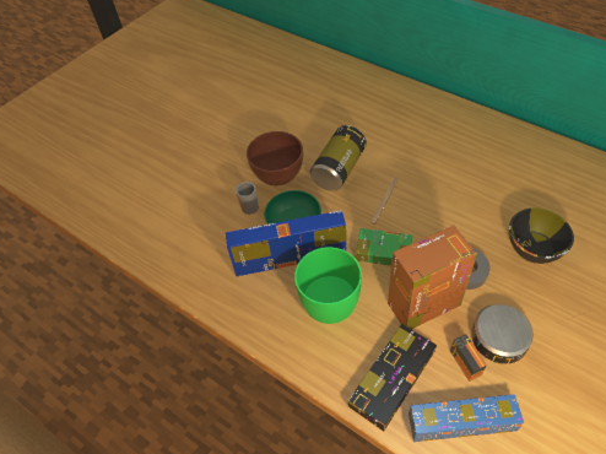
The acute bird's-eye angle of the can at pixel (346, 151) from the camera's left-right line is 63°.
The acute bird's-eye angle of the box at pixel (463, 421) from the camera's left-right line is 4°.
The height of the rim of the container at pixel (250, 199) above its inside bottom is 2 inches.
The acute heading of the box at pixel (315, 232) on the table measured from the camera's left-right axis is 11°.
